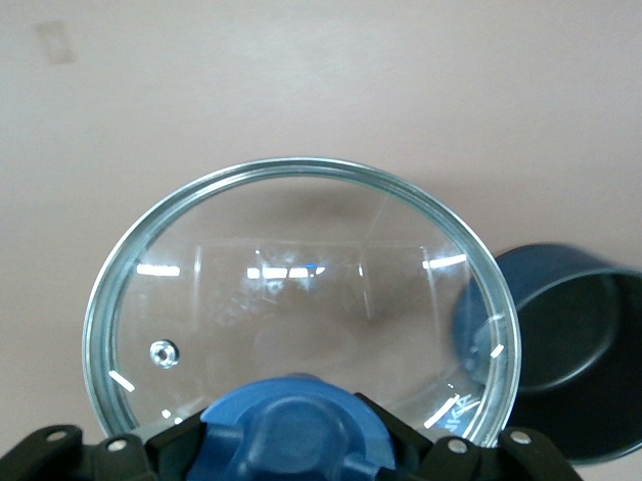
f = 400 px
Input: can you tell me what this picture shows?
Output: a round clear glass lid and a dark blue cup-like container on a plain pale surface, with a blue and black gripper at the bottom edge.
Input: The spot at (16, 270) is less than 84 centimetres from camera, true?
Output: Yes.
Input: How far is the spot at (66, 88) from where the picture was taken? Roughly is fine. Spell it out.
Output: Thirty-one centimetres.
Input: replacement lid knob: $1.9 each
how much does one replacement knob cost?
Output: $1.9
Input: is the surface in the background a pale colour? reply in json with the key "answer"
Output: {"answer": "yes"}
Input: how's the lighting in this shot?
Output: a bit dim, with bright reflections
